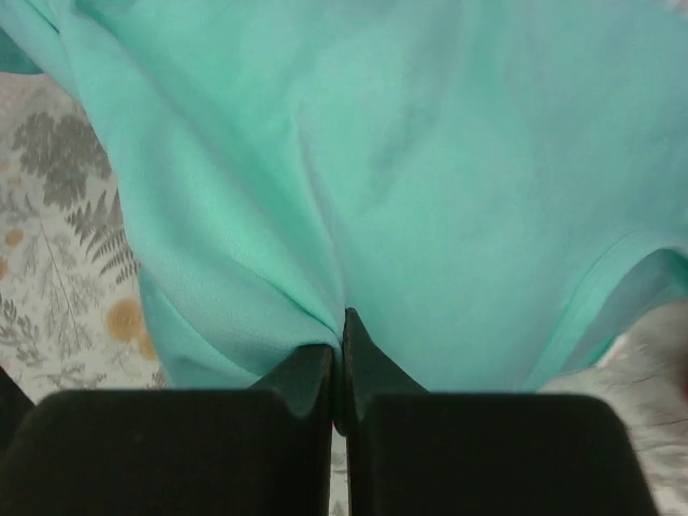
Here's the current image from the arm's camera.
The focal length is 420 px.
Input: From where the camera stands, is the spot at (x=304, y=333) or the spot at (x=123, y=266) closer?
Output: the spot at (x=304, y=333)
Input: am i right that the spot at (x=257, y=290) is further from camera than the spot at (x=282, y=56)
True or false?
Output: false
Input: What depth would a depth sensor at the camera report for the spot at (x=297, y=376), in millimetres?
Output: 86 mm
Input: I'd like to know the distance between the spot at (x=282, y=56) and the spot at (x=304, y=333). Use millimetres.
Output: 167 mm
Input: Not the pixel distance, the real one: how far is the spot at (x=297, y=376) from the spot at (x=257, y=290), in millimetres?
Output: 37 mm
